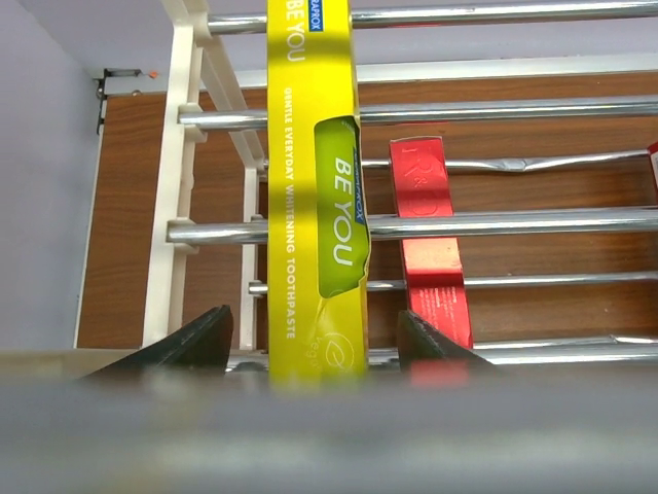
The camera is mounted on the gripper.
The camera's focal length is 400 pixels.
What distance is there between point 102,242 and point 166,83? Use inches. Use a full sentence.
The distance of point 102,242 from point 166,83 is about 7.3 inches.
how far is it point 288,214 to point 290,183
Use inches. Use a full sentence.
distance from point 288,214 to point 290,183 is roughly 0.4 inches
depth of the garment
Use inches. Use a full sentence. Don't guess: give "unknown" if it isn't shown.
unknown
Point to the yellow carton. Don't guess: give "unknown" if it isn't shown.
314,205
